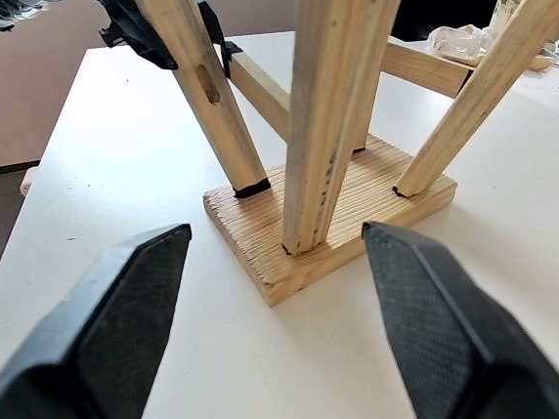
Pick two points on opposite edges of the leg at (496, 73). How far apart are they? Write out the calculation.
Real span ≈ 2.4 cm
Edge pixels: (481, 63), (511, 84)
Span in the image = √((511 − 481)² + (84 − 63)²) = 37 px
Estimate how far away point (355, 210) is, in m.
0.255
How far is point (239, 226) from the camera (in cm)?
24.8
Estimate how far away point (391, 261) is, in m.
0.083
